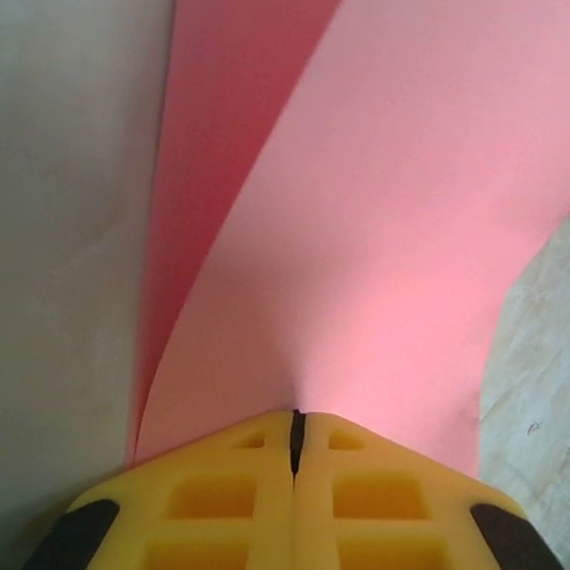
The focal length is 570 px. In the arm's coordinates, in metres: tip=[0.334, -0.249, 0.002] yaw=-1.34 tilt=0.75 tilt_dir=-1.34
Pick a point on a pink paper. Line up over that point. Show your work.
Pink paper: pixel (412, 174)
Spot straight below the gripper: (292, 442)
Gap right in the picture ≈ 0.016 m
Gap up in the picture ≈ 0.045 m
Picture right, in the arm's axes = (cos(yaw), sin(yaw)) = (cos(-1.34), sin(-1.34)) = (0.229, -0.973)
Picture up, in the arm's axes = (-sin(yaw), cos(yaw)) = (0.973, 0.229)
Move = gap right · picture right + gap up · picture up = 0.016 · (0.229, -0.973) + 0.045 · (0.973, 0.229) = (0.047, -0.005) m
Goal = tip + move = (0.334, -0.249) + (0.047, -0.005) = (0.381, -0.254) m
Length of the move = √(0.047² + (-0.005)²) = 0.047 m
Lined up before moving (within 0.02 m)? 0.047 ≥ 0.02, so no
